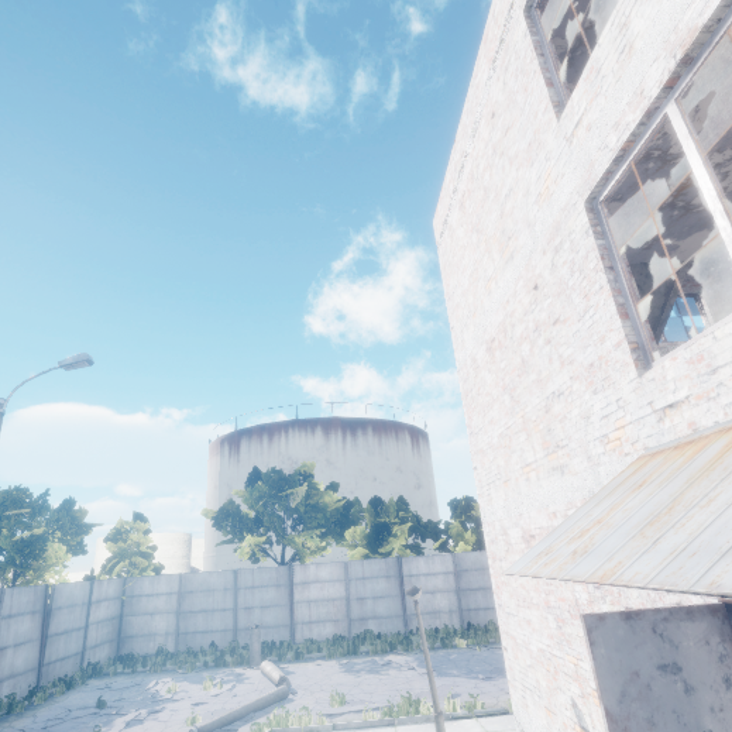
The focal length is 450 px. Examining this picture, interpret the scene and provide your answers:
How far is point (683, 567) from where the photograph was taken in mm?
2031

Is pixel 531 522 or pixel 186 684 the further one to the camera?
pixel 186 684

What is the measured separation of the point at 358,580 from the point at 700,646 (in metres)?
22.2

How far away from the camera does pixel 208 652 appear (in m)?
20.7

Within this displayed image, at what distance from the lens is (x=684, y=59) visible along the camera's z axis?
396 cm

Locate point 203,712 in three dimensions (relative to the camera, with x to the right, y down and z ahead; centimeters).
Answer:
(-472, 1011, 1260)

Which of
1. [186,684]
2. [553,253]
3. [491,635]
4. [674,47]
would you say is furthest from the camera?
[491,635]

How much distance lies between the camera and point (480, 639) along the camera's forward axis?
19.1m

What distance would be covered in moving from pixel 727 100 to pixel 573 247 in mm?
1864

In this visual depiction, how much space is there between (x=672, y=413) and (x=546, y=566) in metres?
1.97

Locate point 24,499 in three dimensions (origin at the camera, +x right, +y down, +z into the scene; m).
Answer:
(-17.13, 6.75, 21.92)

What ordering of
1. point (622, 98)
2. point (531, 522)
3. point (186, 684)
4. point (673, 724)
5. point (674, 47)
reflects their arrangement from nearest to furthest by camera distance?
1. point (673, 724)
2. point (674, 47)
3. point (622, 98)
4. point (531, 522)
5. point (186, 684)

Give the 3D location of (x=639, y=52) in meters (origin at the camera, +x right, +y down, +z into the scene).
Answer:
(2.57, -2.93, 4.44)

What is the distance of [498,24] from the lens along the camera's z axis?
772 centimetres

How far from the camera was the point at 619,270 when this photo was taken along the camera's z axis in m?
5.01

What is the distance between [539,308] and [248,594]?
22.3 m

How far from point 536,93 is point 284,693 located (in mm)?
16123

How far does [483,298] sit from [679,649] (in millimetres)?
6566

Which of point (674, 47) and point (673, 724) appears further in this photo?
point (674, 47)

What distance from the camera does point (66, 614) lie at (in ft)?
58.5

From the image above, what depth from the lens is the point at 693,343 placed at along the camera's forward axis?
3898mm

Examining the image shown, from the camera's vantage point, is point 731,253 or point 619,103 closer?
point 731,253

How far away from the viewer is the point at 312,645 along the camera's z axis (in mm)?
19935
